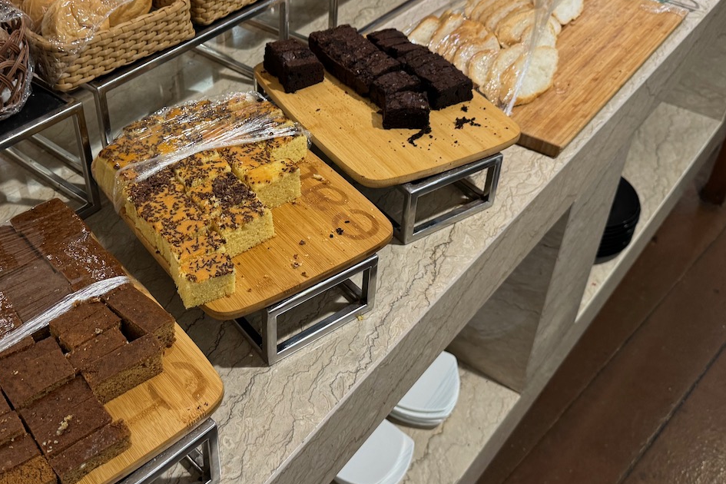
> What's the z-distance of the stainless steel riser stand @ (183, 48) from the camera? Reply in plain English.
From the viewpoint of this photo, the stainless steel riser stand @ (183, 48) is 1.26 metres away.
